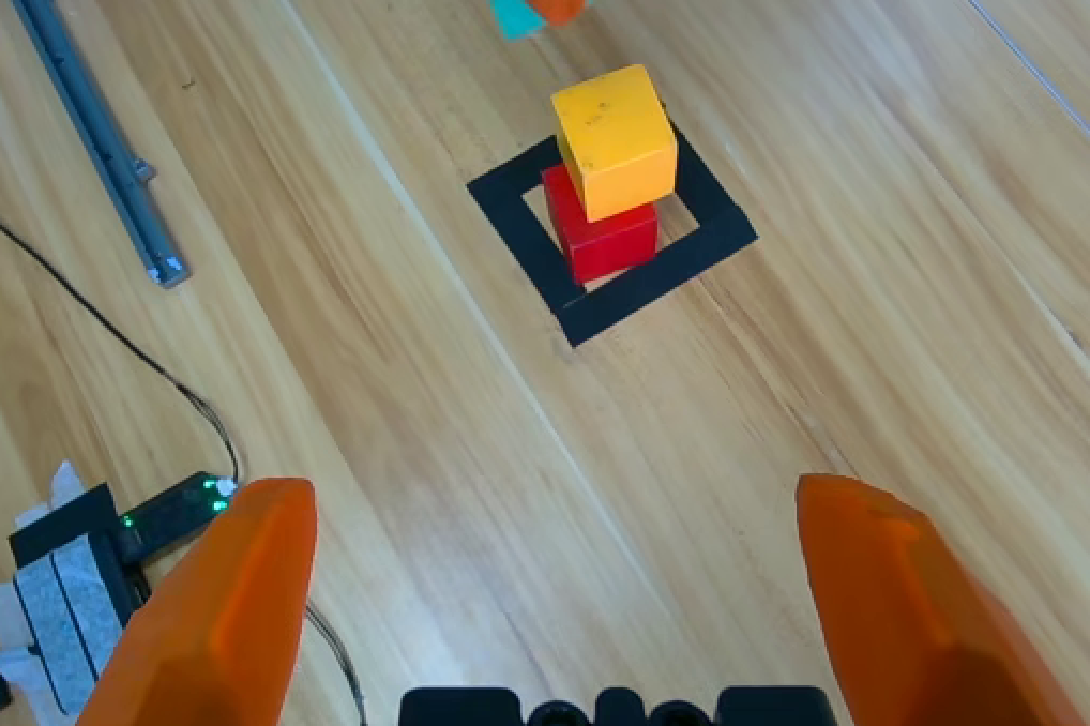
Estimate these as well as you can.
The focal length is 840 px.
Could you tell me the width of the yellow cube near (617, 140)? 4.2cm.
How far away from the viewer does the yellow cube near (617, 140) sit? 32.6cm.
